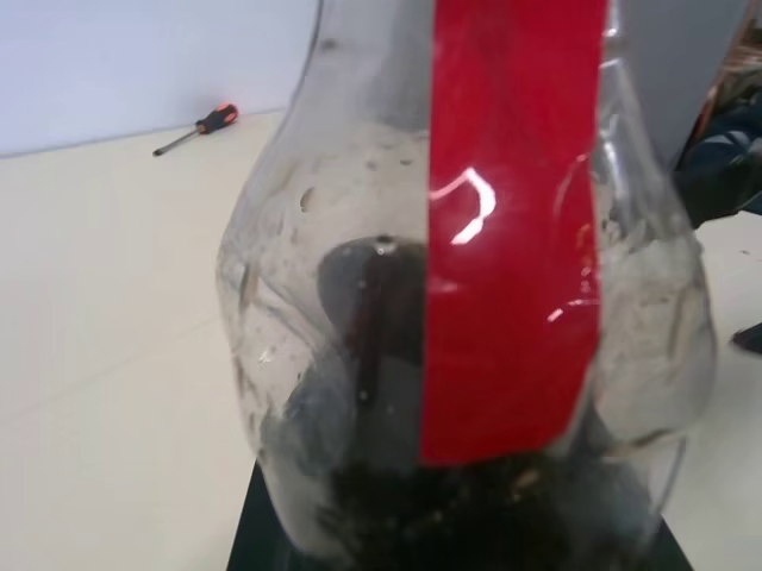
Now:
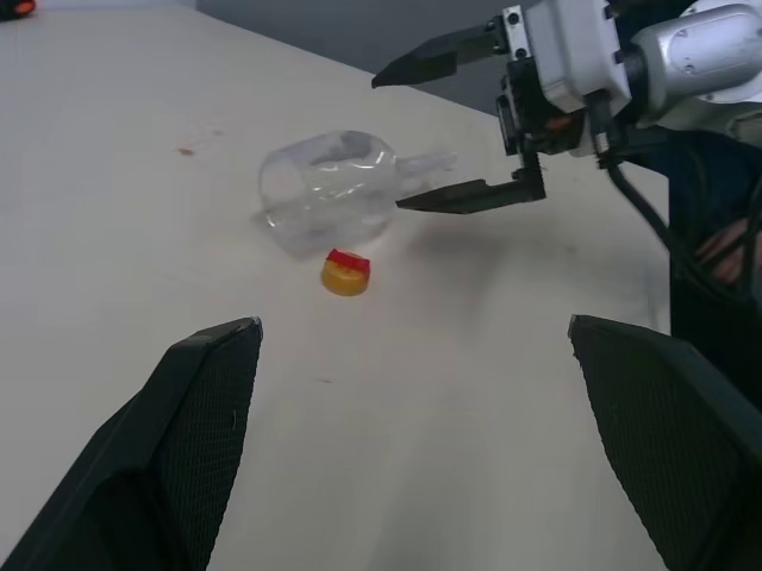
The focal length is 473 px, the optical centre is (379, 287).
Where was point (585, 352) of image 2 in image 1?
on the gripper
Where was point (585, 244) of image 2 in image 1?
out of view
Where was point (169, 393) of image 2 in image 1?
on the gripper
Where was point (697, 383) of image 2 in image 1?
on the gripper
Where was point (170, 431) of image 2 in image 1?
on the gripper
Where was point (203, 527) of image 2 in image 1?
on the gripper
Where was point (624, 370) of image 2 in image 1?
on the gripper
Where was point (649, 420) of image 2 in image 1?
on the gripper
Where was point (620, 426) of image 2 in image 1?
on the gripper
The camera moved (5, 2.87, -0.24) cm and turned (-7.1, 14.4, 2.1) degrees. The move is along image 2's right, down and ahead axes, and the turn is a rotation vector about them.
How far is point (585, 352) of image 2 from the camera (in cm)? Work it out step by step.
In image 1: it moves with the camera, so can't triangulate
Depth ≈ 9.7 cm
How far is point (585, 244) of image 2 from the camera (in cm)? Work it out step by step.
In image 1: out of view, so can't triangulate
Depth ≈ 39.0 cm
